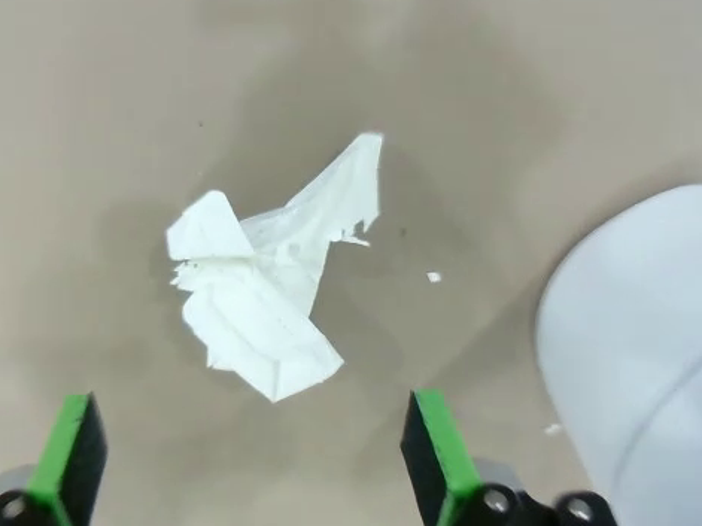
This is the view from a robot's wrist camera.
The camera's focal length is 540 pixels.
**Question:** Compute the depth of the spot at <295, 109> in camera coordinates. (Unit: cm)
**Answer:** That's 19.1 cm.

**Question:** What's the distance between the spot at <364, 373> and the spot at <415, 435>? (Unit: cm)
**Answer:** My estimate is 10.4 cm.

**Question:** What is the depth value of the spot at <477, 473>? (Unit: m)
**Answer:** It's roughly 0.114 m from the lens.

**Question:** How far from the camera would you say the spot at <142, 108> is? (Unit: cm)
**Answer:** 18.7 cm.

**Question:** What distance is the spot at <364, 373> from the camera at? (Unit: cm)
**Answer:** Somewhere near 23.9 cm.

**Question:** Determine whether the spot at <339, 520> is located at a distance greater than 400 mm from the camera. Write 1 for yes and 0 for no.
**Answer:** 0

